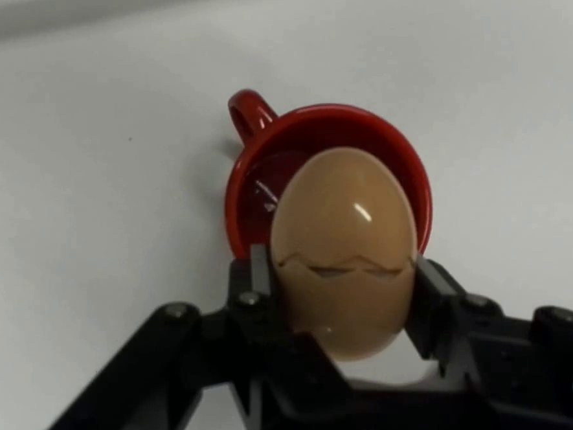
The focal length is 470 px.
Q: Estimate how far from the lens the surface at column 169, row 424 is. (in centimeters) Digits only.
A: 10.4
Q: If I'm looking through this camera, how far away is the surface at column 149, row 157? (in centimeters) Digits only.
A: 27.3
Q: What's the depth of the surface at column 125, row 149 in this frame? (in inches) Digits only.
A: 10.6
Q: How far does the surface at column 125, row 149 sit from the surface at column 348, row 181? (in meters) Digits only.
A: 0.171
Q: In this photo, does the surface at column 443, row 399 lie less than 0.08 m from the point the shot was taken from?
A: no
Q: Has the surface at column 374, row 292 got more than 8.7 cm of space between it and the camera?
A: yes
